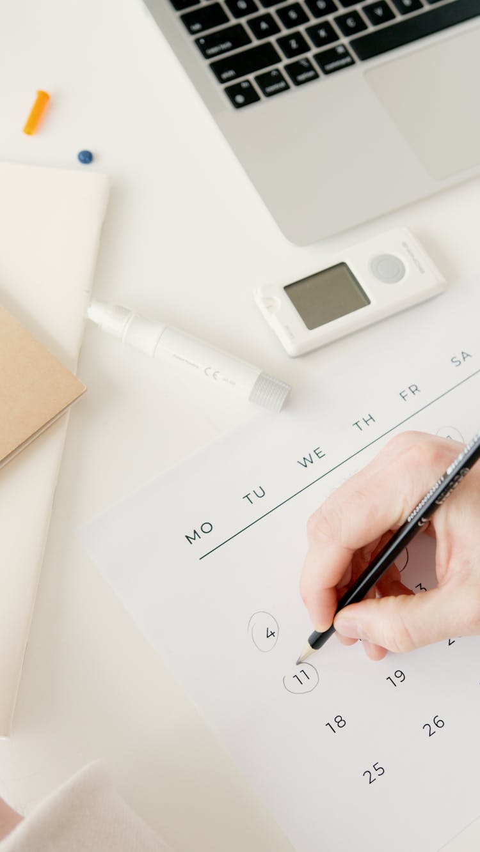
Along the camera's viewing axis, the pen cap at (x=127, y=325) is 54.3 centimetres out.
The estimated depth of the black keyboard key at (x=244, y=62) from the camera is 58.5 centimetres.
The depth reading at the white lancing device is 54.2 centimetres.
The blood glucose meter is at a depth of 56.3 centimetres.
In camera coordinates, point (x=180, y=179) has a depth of 59.1 centimetres.
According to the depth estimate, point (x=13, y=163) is 57.3 centimetres from the camera.
